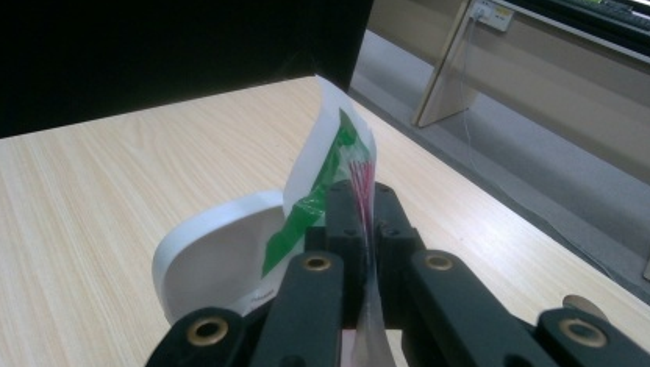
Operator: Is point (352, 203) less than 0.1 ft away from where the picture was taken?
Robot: nope
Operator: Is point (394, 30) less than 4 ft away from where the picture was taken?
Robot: nope
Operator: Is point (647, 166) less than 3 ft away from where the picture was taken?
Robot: nope
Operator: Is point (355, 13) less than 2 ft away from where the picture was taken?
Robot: nope
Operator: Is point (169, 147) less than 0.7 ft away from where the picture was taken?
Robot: nope
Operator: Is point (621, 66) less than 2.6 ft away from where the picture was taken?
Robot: nope
